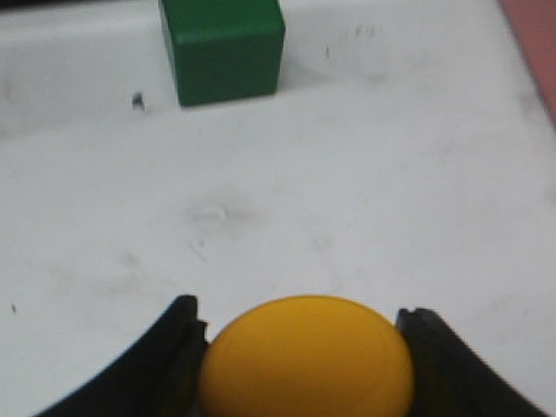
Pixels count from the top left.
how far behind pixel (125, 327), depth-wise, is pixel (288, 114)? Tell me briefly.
Looks like 0.050 meters.

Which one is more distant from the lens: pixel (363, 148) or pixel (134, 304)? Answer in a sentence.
The farther one is pixel (363, 148).

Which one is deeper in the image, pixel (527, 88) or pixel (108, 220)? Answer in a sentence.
Pixel (527, 88) is more distant.

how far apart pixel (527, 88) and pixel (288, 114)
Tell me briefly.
Best guess: 0.131 meters.

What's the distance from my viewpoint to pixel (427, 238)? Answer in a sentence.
It's 0.279 meters away.

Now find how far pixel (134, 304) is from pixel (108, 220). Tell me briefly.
Around 0.041 meters, point to point.

